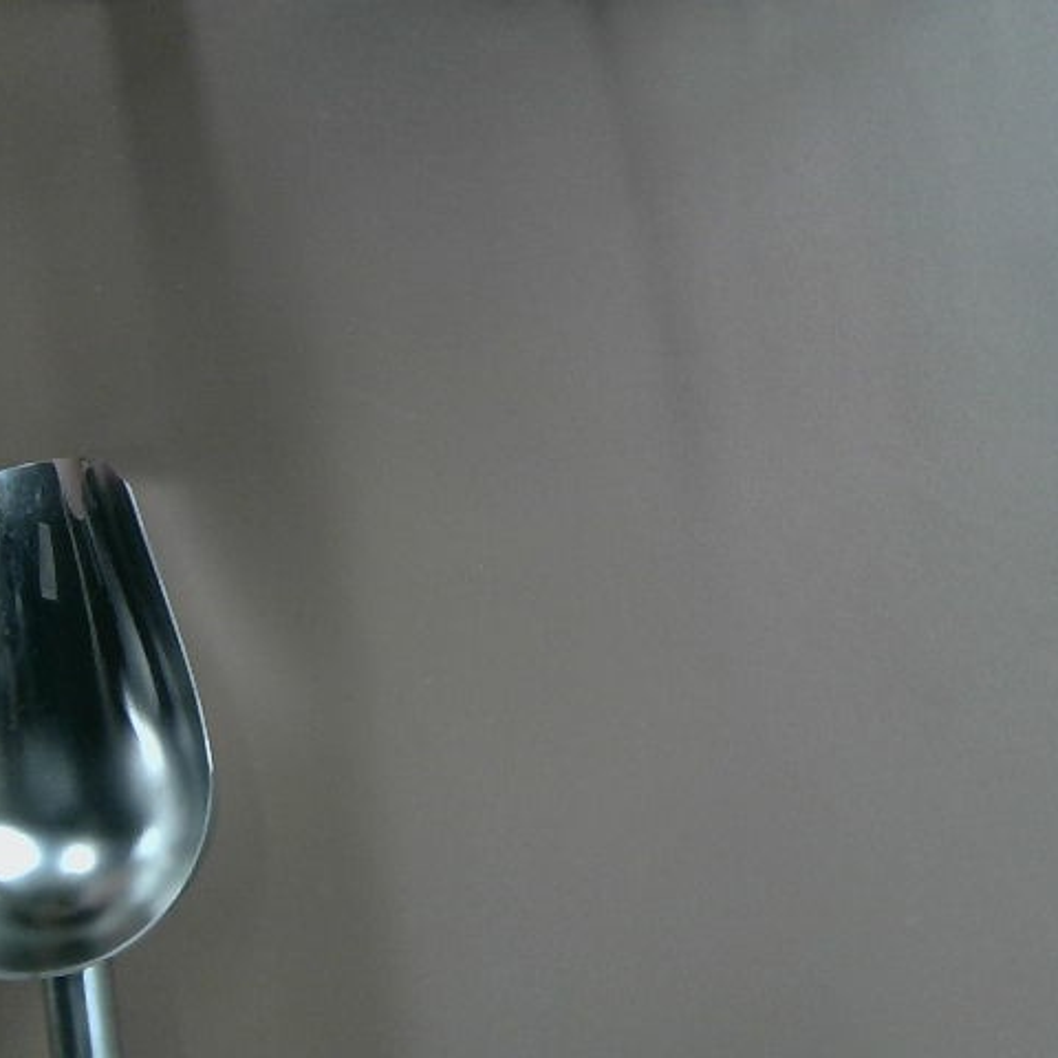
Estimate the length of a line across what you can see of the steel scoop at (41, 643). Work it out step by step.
True size ≈ 14.8 cm
Endpoints: (41, 463), (41, 977)
Size in the image = 977 - 463 = 514 px
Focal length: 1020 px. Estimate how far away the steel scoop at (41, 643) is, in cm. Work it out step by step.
Distance = focal length × true size / size in the image = 1020 × 14.8 / 514 = 29.4 cm
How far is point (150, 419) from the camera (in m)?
0.32
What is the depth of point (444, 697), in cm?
32.6
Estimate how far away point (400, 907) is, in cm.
32.9
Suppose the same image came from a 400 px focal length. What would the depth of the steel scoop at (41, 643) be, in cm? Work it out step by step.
Distance = focal length × true size / size in the image = 400 × 14.8 / 514 = 11.5 cm
